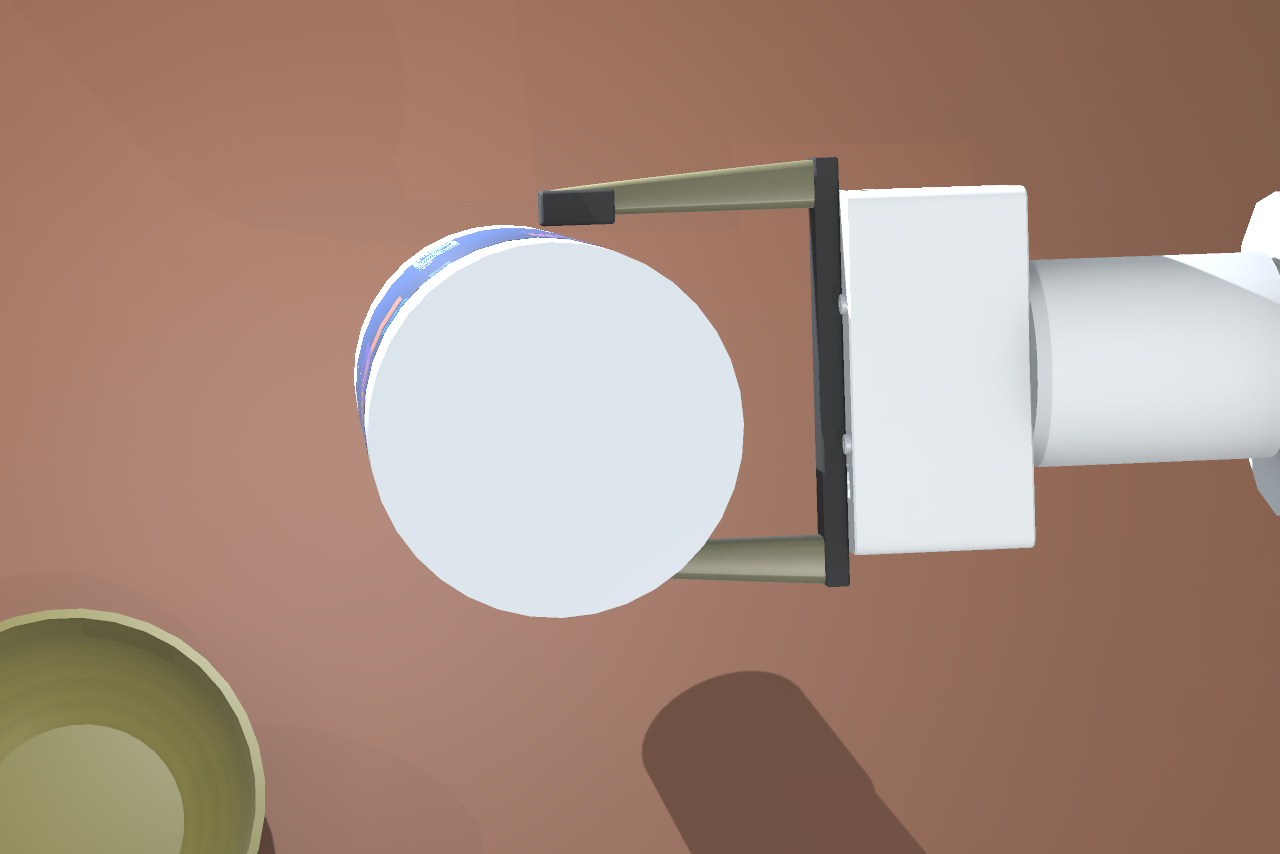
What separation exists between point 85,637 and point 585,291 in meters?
0.450

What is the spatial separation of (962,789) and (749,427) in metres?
0.139

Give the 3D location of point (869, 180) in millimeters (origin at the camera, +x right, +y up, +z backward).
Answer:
(77, 83, -1198)

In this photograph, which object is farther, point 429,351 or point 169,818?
point 169,818

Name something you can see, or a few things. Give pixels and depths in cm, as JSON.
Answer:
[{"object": "bottle", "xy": [546, 419], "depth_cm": 71.6}]

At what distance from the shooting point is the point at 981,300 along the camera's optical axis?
85.9 centimetres

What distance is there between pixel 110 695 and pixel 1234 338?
1.414ft

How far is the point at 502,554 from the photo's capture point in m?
0.717

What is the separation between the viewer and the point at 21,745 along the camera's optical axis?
1.135 m

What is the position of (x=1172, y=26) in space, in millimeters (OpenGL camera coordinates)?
(182, 137, -1214)

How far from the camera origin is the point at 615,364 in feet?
2.351

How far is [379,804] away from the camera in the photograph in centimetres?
113.0

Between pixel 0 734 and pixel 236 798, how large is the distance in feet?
0.271

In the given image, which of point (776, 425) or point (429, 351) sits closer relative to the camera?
point (429, 351)

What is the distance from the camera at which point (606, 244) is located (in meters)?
1.192

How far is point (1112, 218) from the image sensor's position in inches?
46.89

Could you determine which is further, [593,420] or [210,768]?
[210,768]

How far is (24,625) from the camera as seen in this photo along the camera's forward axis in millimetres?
1117
